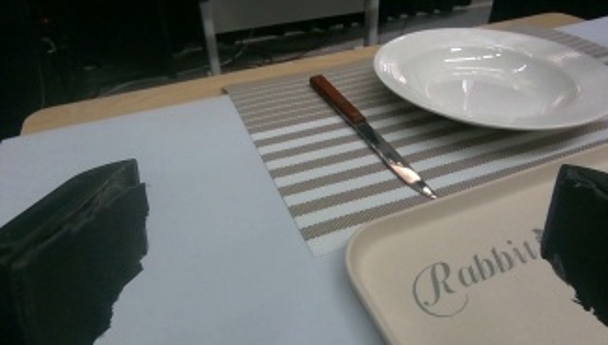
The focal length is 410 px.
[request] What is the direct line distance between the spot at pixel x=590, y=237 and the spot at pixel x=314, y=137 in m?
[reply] 0.285 m.
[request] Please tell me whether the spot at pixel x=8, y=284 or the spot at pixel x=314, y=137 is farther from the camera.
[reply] The spot at pixel x=314, y=137.
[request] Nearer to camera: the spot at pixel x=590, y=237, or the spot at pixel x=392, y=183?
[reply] The spot at pixel x=590, y=237.
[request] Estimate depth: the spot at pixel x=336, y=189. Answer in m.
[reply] 0.297 m.
